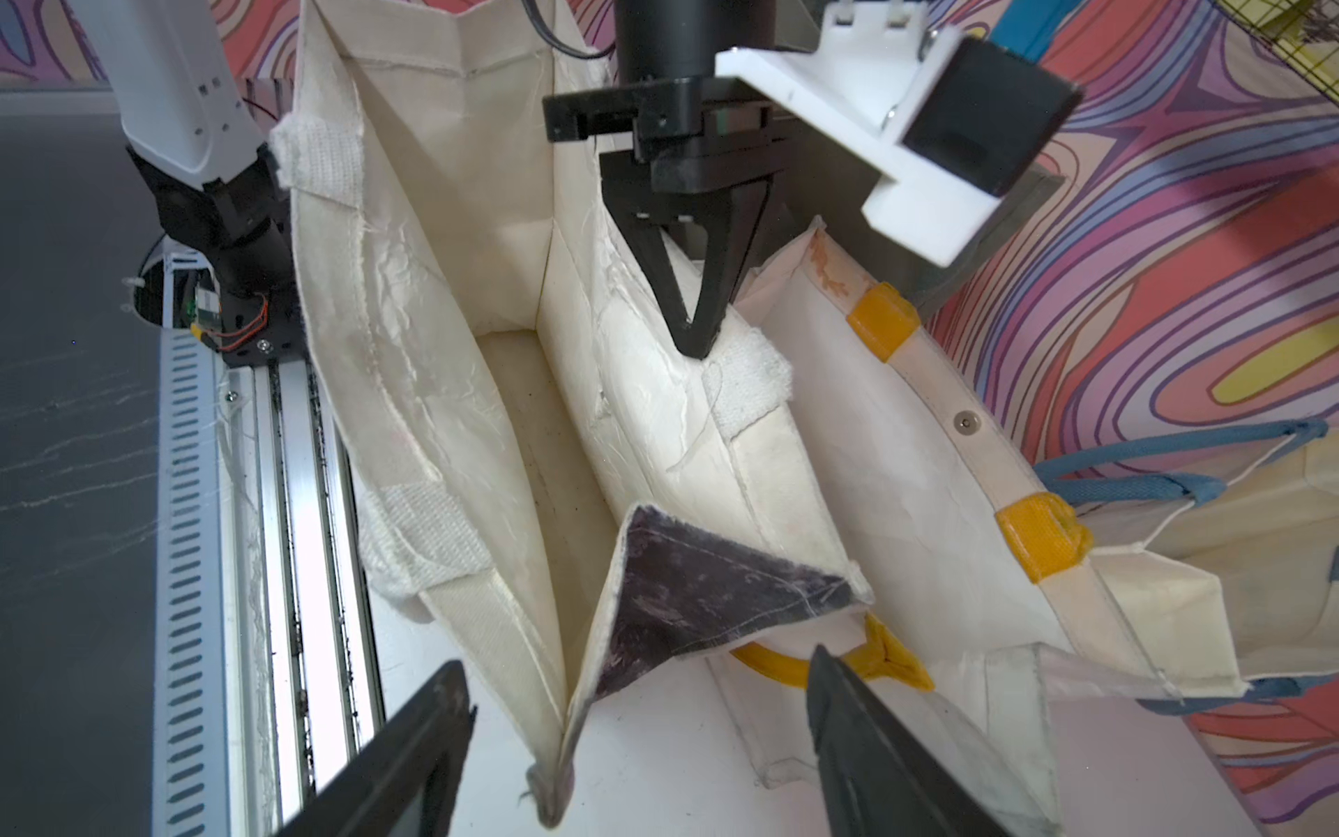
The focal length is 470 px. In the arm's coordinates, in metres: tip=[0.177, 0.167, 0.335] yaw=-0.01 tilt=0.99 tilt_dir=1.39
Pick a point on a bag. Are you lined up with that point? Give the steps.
Bag: at (1034, 605)
Spot straight below the gripper: (545, 694)
Gap right in the image ≈ 0.265 m
Gap up in the image ≈ 0.045 m
Image right, in the arm's axes = (cos(yaw), sin(yaw)) = (cos(-0.01), sin(-0.01)) = (1.000, -0.010)
Image up, in the arm's axes = (-sin(yaw), cos(yaw)) = (0.010, 1.000)
Move = gap right * image right + gap up * image up = 0.265 * (1.000, -0.010) + 0.045 * (0.010, 1.000) = (0.265, 0.042) m
Goal = tip + move = (0.177, 0.167) + (0.265, 0.042) = (0.442, 0.209) m
Length of the move = sqrt(0.265^2 + 0.042^2) = 0.268 m
Lined up (within 0.02 m)? 0.268 >= 0.02, so no
